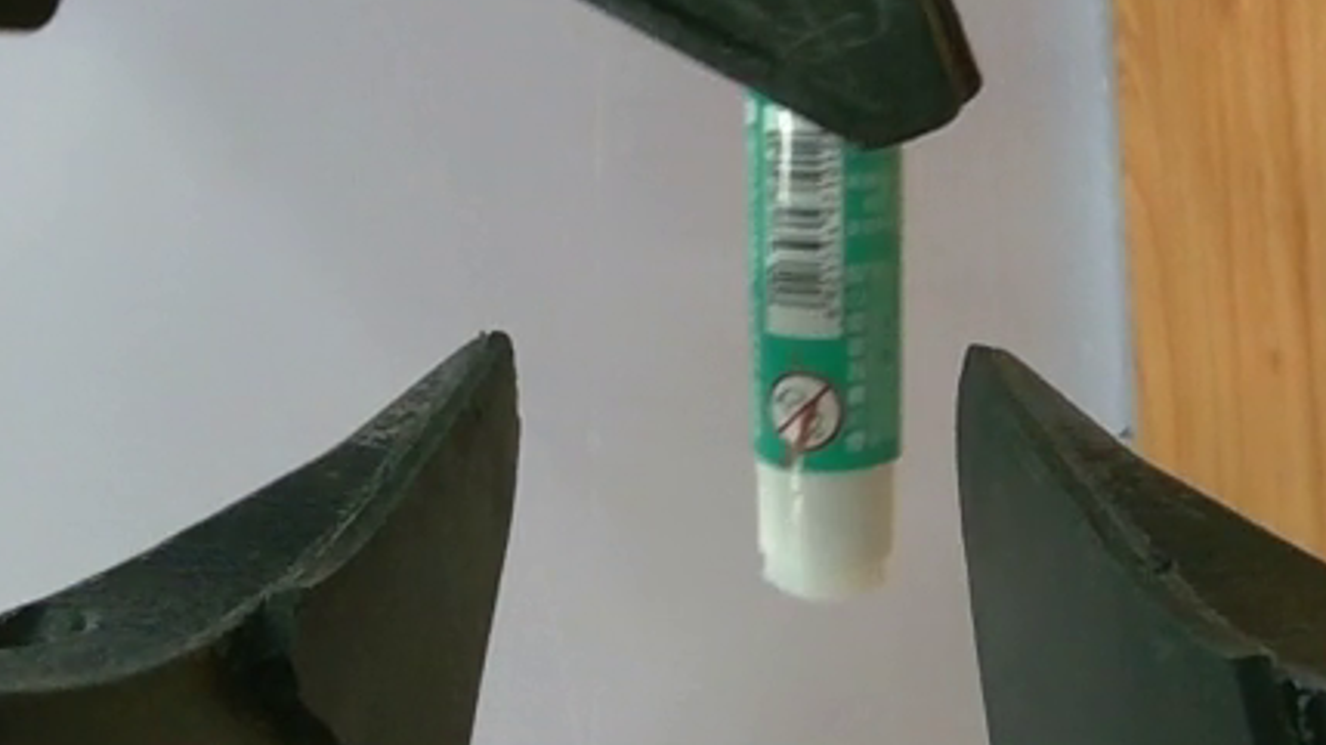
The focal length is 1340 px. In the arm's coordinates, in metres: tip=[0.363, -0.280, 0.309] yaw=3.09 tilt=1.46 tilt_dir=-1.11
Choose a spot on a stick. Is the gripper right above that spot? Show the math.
Stick: at (826, 353)
Where the gripper would land: right of the picture
Error right in the picture ~ -0.007 m
Error up in the picture ~ 0.003 m
Picture right, in the arm's axes = (cos(yaw), sin(yaw)) = (cos(3.09), sin(3.09)) = (-0.999, 0.052)
Picture up, in the arm's axes = (-sin(yaw), cos(yaw)) = (-0.052, -0.999)
Move = error right * picture right + error up * picture up = -0.007 * (-0.999, 0.052) + 0.003 * (-0.052, -0.999) = (0.007, -0.003) m
New position = tip + move = (0.363, -0.280) + (0.007, -0.003) = (0.370, -0.283) m
Length of the move = sqrt(0.007**2 + (-0.003)**2) = 0.008 m
Lined up (within 0.02 m)? 0.008 < 0.02, so yes
